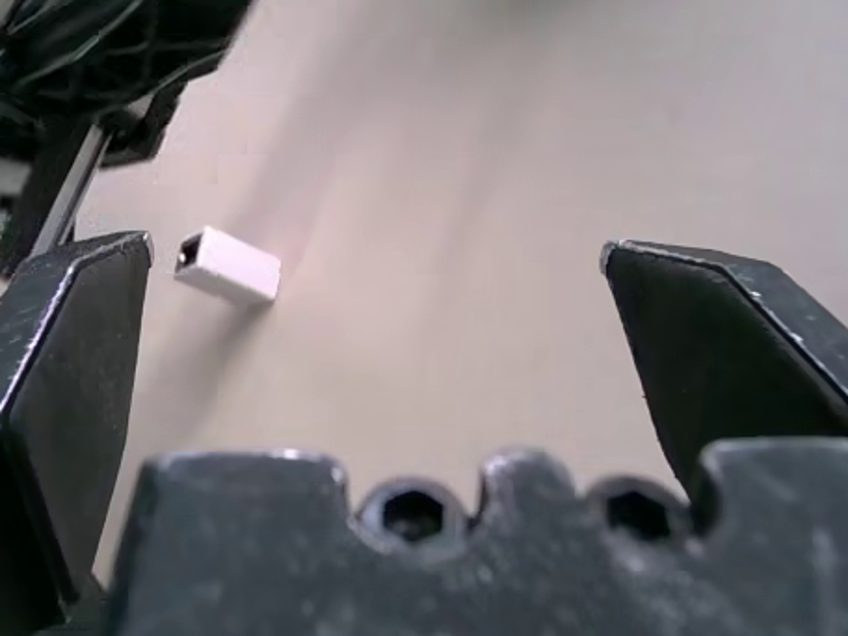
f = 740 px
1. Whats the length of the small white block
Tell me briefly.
The longest visible dimension of the small white block is 39 mm.
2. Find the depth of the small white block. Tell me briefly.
The small white block lies at roughly 264 mm from the camera.
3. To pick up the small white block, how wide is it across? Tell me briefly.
In reality, the small white block is 22 mm wide.
